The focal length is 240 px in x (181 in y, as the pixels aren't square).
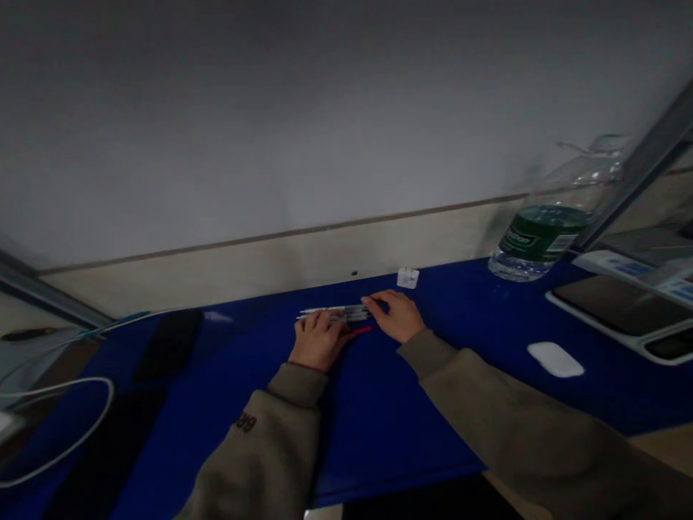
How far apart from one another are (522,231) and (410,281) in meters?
0.241

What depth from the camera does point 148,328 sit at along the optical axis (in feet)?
1.610

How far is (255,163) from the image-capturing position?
375 mm

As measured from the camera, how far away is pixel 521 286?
0.546m

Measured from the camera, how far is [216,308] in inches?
20.90

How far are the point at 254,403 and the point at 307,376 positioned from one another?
0.075m

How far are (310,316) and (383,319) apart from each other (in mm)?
121

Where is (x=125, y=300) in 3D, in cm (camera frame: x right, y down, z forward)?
(-48.3, 11.8, 48.8)

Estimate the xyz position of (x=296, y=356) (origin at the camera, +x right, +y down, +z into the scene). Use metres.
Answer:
(-0.077, 0.195, 0.351)

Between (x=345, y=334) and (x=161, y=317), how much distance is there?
1.415ft

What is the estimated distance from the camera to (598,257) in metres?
0.530

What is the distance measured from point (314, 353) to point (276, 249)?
26.2 centimetres

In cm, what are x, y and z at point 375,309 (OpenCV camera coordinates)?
(4.7, 10.8, 38.9)

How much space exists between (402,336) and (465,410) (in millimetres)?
122

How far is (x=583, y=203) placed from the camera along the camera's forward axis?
1.236ft

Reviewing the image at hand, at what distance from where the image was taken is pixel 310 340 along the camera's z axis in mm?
357

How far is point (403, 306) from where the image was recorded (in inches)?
14.67

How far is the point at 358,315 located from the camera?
44.2 centimetres
